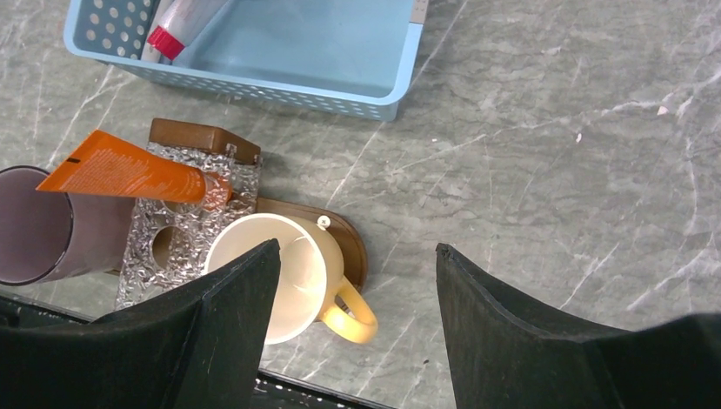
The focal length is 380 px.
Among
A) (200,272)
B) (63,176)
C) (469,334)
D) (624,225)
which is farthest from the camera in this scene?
(624,225)

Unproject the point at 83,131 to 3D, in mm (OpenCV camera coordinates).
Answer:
(-298, -78, 409)

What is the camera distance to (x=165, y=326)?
7.0cm

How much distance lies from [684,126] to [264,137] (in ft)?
1.267

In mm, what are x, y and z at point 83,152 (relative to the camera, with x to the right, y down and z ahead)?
(-149, -28, 205)

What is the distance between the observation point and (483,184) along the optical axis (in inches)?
13.60

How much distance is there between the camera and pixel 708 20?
32.4 cm

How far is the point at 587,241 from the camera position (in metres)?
0.329

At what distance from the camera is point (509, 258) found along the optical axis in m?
0.338

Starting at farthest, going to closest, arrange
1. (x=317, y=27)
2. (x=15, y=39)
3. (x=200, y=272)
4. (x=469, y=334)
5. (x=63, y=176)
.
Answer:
(x=15, y=39) > (x=317, y=27) > (x=200, y=272) > (x=63, y=176) > (x=469, y=334)

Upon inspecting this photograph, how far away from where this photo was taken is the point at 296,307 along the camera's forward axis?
0.283 m

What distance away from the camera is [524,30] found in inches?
13.65

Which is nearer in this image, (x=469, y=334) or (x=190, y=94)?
(x=469, y=334)

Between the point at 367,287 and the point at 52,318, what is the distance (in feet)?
1.102

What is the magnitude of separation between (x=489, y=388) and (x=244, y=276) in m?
0.070

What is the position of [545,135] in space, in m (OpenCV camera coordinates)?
(0.170, -0.063, 0.339)

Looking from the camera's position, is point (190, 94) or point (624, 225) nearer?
point (624, 225)

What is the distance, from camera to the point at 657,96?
1.073 feet

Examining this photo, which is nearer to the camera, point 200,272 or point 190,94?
point 200,272

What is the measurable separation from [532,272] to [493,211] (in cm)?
6.4

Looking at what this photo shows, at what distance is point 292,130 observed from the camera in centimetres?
37.4

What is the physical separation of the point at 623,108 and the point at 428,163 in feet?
0.593

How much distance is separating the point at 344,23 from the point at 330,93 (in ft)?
0.426
